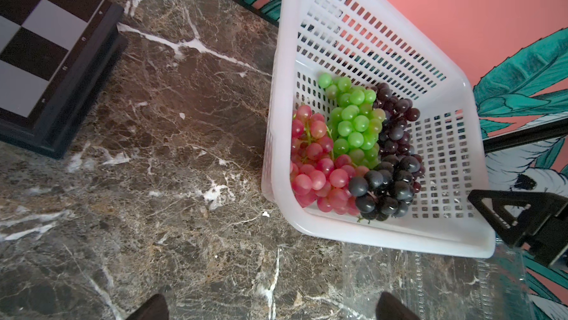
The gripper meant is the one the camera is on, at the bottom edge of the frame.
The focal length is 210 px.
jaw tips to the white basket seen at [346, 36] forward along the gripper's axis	28 centimetres
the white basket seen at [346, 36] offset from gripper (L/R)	right by 10 centimetres
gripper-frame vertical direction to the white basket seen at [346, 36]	up
